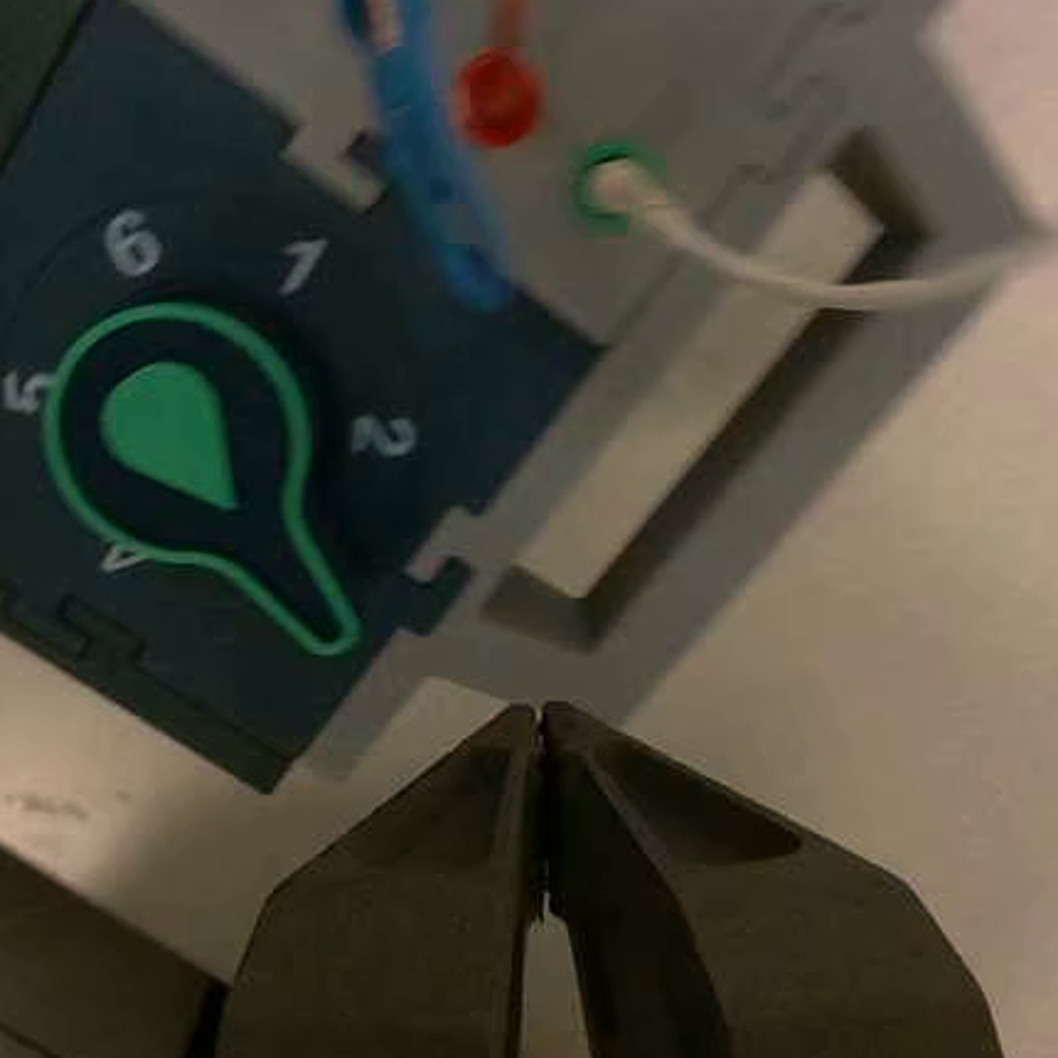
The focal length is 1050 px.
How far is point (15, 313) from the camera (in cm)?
18.0
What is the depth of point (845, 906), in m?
0.079
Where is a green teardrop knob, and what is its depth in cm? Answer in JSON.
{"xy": [185, 449], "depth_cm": 16.6}
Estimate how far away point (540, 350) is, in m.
0.180
